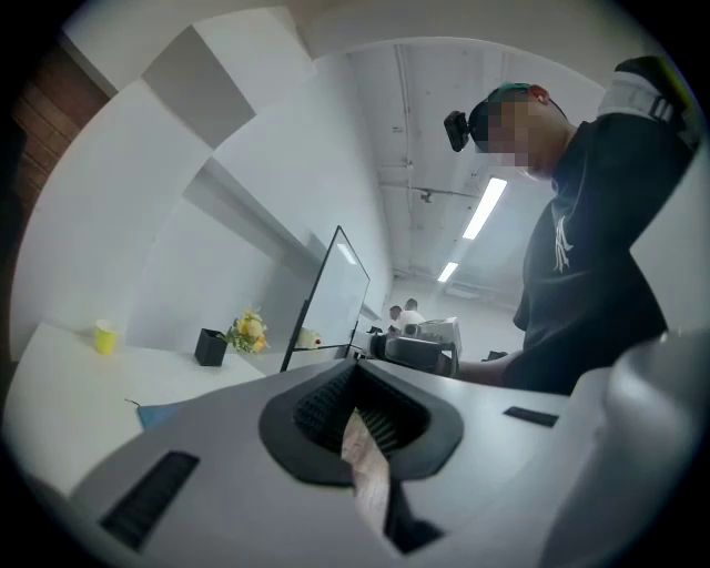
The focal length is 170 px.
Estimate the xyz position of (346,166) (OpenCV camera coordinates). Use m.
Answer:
(-0.071, -1.051, 1.374)

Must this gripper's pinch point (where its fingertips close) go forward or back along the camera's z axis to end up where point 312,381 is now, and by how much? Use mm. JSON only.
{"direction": "back", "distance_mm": 32}

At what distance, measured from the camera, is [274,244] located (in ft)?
3.383

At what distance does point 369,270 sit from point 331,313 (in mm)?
1617

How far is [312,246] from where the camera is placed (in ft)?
3.878

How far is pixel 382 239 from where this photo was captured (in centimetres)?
321.0

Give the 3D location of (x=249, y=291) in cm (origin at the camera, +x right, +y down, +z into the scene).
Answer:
(-64.4, 6.8, 92.3)

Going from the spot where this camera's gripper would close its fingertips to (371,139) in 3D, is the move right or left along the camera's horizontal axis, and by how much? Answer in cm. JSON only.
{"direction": "right", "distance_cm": 19.5}

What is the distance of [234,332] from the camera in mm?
538

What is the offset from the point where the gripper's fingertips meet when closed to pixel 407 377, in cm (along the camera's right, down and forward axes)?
(2.1, 0.0, -2.9)

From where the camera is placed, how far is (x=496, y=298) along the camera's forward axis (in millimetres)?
4214

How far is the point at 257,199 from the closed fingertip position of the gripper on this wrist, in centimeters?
85.5

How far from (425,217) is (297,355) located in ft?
10.111

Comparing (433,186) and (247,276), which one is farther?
(433,186)

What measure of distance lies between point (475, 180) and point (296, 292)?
8.735 feet

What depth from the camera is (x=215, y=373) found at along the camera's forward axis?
451 mm

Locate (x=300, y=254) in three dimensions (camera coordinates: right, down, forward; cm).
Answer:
(-43.7, -20.7, 130.1)

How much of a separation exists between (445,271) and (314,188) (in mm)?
3731

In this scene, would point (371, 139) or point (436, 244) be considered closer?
point (371, 139)

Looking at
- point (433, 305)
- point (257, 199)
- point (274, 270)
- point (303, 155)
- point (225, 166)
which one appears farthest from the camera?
point (433, 305)

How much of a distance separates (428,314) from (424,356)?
17.155ft

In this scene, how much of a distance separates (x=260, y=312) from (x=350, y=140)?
1.669 metres

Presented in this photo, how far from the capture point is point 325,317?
127.3cm

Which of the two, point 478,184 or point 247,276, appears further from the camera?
point 478,184

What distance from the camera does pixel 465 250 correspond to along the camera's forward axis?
11.302 ft

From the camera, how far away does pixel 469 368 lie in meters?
0.229

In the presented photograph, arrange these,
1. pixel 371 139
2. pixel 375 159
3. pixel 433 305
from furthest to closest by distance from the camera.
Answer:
pixel 433 305 > pixel 375 159 > pixel 371 139
